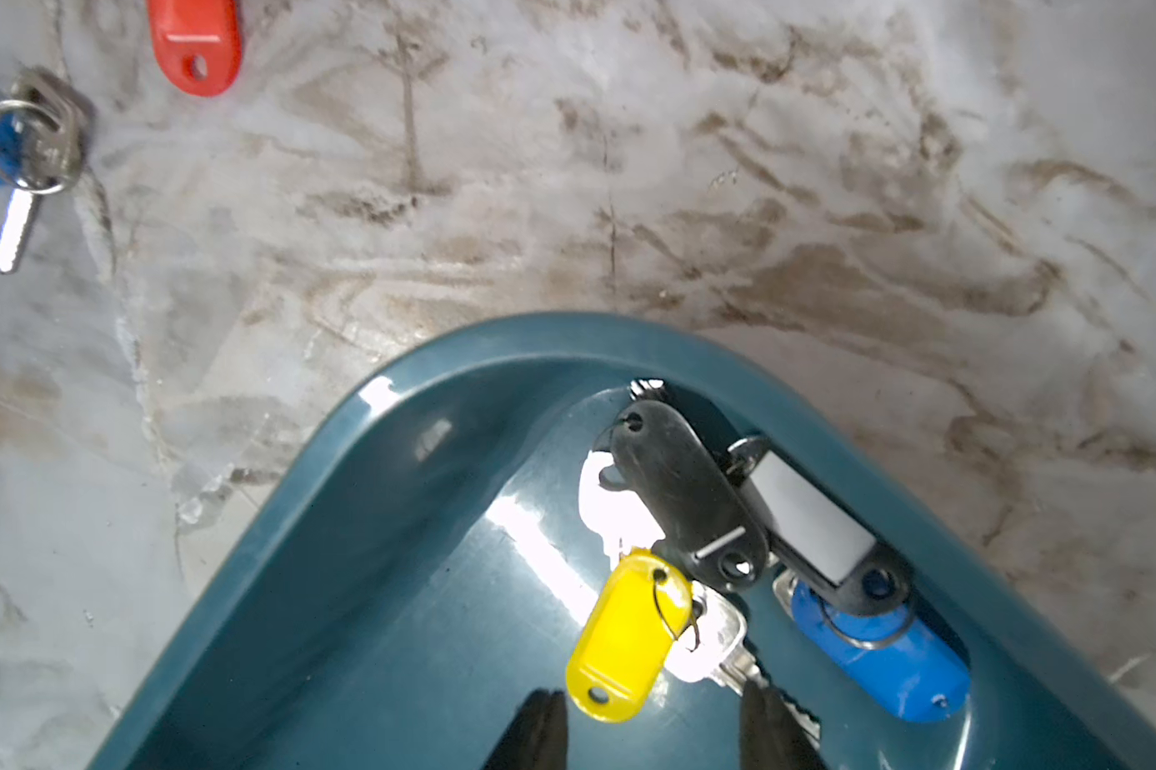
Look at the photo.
The scene depth at the yellow-tagged key at x=642, y=611 is 0.136 meters.
Tip to tip, the yellow-tagged key at x=642, y=611 measures about 0.044 meters.
A gripper closing on the yellow-tagged key at x=642, y=611 needs an opening of about 0.021 meters.
